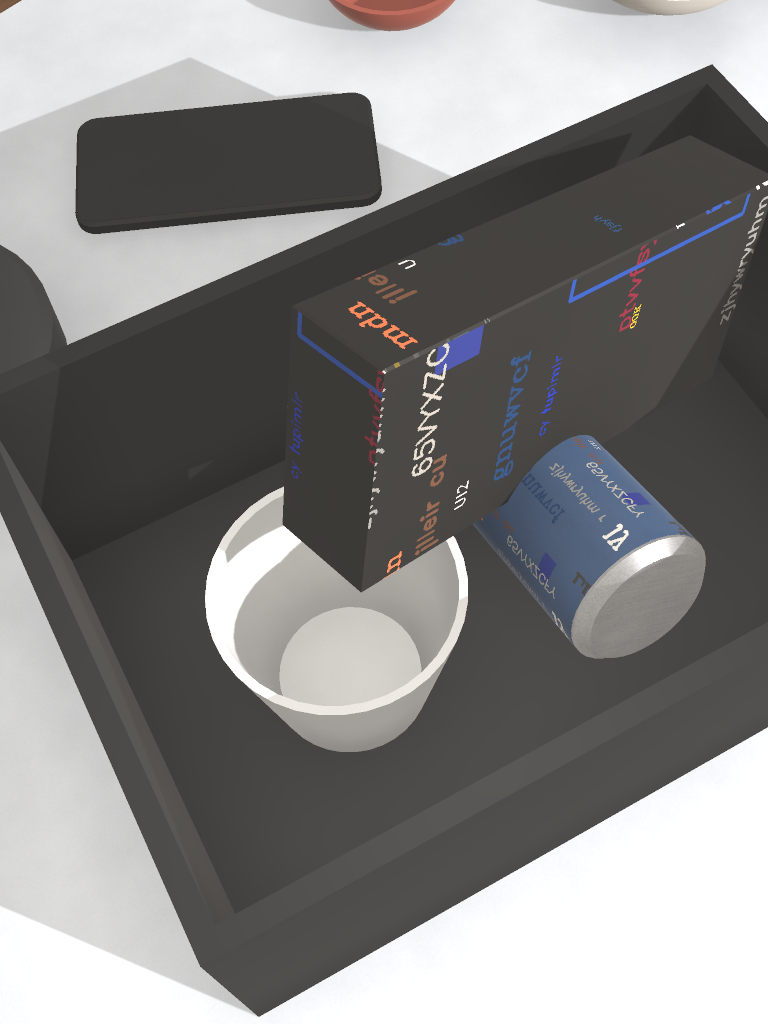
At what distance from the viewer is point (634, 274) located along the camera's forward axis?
1.276ft

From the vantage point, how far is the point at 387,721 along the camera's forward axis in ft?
1.357

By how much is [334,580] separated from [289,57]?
31.4 cm

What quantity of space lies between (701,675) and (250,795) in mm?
185

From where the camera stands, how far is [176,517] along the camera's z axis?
0.509 meters

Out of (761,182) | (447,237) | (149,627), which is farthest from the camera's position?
(149,627)

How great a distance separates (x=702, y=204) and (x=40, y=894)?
0.332 meters

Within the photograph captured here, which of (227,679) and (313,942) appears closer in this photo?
(313,942)

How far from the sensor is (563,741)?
0.338 meters

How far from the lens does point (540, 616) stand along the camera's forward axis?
1.583 feet

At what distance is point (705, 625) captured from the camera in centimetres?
47.8

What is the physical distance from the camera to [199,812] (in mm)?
451

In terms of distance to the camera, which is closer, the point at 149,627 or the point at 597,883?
the point at 597,883

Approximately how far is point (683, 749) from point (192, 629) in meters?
0.194

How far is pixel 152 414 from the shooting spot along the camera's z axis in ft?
1.473

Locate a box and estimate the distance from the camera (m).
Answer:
(508, 351), 0.361 m

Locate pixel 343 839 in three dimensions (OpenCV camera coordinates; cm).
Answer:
(-1.5, 11.8, 44.4)

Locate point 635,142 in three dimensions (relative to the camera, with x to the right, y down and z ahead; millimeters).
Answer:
(94, -139, 461)
